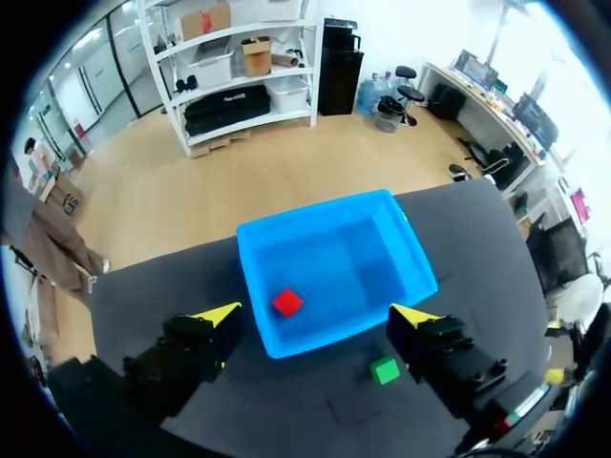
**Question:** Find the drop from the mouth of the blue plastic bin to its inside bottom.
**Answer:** Roughly 3 in

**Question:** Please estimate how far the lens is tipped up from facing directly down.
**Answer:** Roughly 28°

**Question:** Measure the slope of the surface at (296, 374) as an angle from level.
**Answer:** Roughly 0°

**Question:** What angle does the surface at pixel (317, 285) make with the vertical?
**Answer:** Roughly 88°

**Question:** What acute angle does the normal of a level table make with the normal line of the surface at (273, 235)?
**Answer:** Roughly 85°

